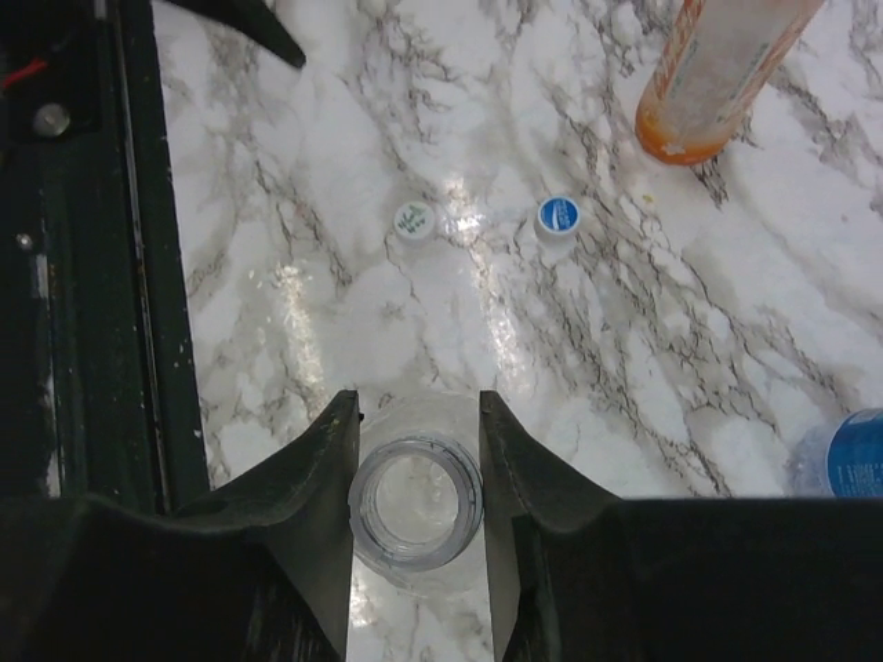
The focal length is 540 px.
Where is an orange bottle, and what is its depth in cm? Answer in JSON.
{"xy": [727, 44], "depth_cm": 27.1}
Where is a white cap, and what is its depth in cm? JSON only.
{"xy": [415, 217], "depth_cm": 37.1}
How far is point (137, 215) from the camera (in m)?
0.405
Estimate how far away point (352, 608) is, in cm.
32.2
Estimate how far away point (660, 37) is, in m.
0.408
